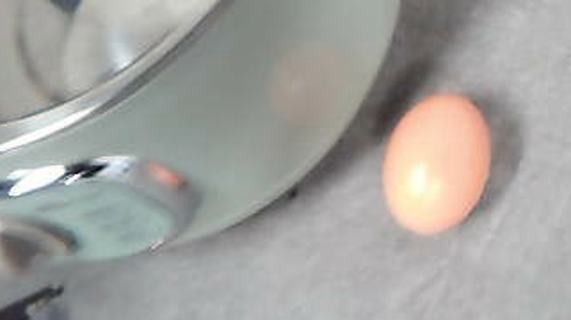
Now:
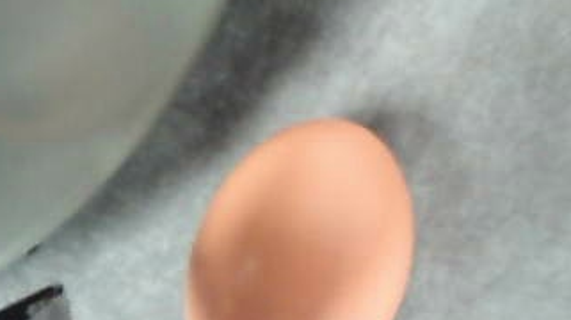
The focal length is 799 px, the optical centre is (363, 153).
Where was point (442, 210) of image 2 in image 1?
[505, 144]
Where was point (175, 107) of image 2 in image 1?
[362, 111]
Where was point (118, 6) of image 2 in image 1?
[353, 38]
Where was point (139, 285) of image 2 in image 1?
[349, 205]
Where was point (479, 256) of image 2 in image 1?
[527, 163]
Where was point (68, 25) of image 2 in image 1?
[338, 43]
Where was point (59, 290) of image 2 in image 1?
on the gripper
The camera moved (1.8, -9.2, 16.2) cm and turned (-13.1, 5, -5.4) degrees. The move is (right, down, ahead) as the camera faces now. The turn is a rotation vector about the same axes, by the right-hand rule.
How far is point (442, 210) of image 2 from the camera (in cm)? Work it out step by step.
In image 1: (505, 144)
Lens distortion: small
Without the rotation = (505, 144) rotated by (13.1, -5, 5.4) degrees = (446, -31)
Shift in y = -31 - 210 = -241 px
Pixels from centre = -31 - 153 = -184 px
Depth = (focal length * move down - pixels from centre * move ahead) / shift = (799 * (-9.2) - (-184) * 16.2) / (-241) = (-7350.8 - (-2980.8)) / (-241) = -4370 / (-241) = 18.1 cm
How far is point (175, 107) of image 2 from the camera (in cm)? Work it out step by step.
In image 1: (362, 111)
Lens distortion: small
Without the rotation = (362, 111) rotated by (13.1, -5, 5.4) degrees = (303, -81)
Shift in y = -81 - 107 = -188 px
Pixels from centre = -81 - 153 = -234 px
Depth = (focal length * move down - pixels from centre * move ahead) / shift = (799 * (-9.2) - (-234) * 16.2) / (-188) = (-7350.8 - (-3790.8)) / (-188) = -3560 / (-188) = 18.9 cm
